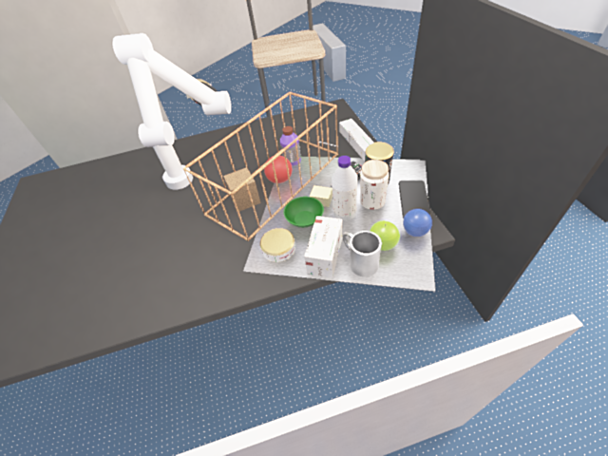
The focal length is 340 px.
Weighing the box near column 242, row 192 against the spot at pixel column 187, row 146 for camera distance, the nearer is the box near column 242, row 192.
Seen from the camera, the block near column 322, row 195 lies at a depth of 906 millimeters.
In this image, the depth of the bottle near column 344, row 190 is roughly 804 millimeters.
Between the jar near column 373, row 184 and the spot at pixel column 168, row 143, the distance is 567 millimeters.
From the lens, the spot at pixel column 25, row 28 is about 1327 millimeters away.
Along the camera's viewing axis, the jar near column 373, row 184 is 827 millimeters out.
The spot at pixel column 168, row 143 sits 926 millimeters from the camera.
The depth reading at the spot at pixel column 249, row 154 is 1120 millimeters.
